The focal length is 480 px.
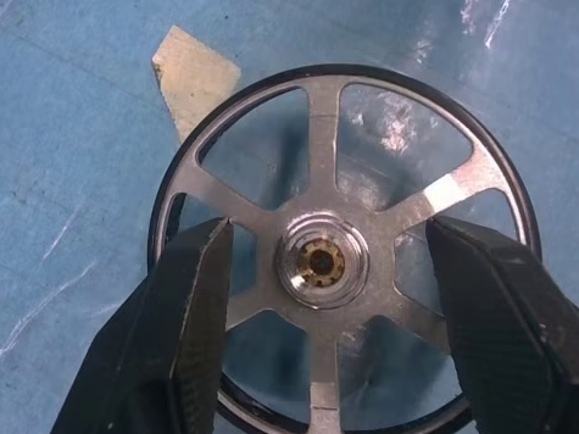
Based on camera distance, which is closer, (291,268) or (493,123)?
(291,268)

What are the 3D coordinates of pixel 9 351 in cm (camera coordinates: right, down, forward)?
(-7.7, 3.7, 13.1)

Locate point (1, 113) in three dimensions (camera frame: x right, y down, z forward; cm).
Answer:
(-8.4, -3.0, 13.5)

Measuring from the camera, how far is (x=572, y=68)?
0.451ft

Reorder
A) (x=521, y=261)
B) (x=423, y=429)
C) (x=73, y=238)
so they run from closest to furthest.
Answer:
(x=521, y=261) < (x=423, y=429) < (x=73, y=238)

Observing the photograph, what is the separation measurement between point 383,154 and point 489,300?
0.06 metres

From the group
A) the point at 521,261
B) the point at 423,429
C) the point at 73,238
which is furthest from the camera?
the point at 73,238

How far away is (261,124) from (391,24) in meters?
0.05

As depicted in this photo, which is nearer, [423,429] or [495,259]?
[495,259]

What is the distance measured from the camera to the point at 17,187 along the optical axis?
13.4 centimetres

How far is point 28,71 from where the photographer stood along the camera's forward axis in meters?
0.14

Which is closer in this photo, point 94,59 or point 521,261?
point 521,261

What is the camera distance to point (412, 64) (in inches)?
5.38

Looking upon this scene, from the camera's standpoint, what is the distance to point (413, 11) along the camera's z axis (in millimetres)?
138

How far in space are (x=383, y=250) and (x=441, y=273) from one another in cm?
1.3

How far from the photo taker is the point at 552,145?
0.14 m

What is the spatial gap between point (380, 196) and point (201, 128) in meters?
0.05

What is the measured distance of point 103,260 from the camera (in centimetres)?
13.2

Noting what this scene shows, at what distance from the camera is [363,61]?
0.14 metres

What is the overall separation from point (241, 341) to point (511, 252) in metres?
0.07

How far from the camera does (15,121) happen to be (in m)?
0.14

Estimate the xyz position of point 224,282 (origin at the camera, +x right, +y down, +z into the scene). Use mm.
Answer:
(-12, 12, 93)

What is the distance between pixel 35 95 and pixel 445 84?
0.388ft
